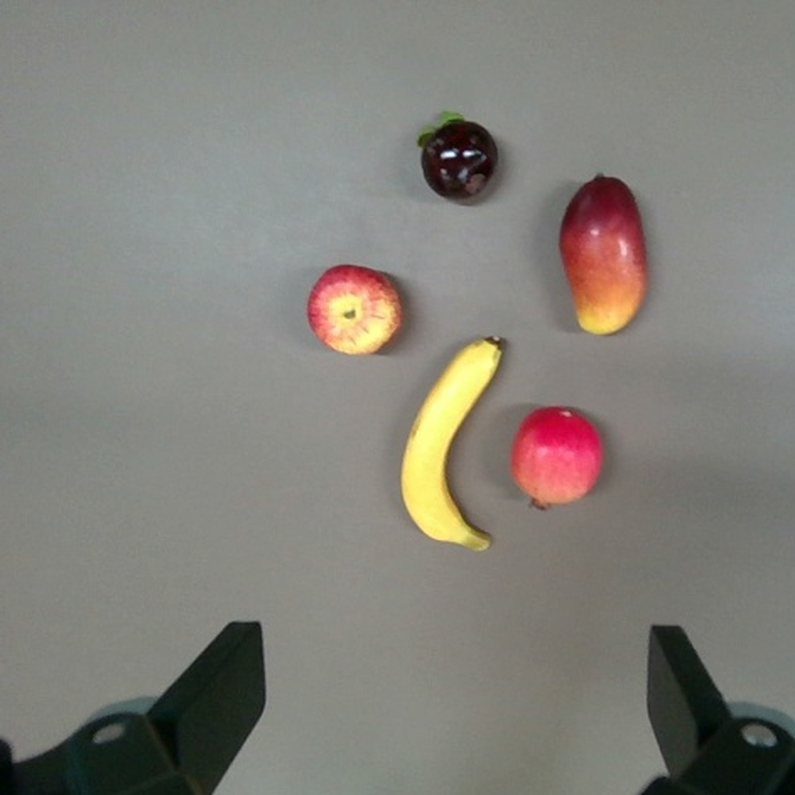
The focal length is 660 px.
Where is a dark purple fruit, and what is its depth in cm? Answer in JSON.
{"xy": [459, 152], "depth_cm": 50.0}
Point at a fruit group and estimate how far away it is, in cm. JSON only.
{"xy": [601, 235], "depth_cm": 49.8}
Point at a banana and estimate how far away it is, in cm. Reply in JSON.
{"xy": [451, 397], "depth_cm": 54.6}
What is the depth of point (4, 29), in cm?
54.2
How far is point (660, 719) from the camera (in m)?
0.136
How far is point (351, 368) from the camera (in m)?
0.583
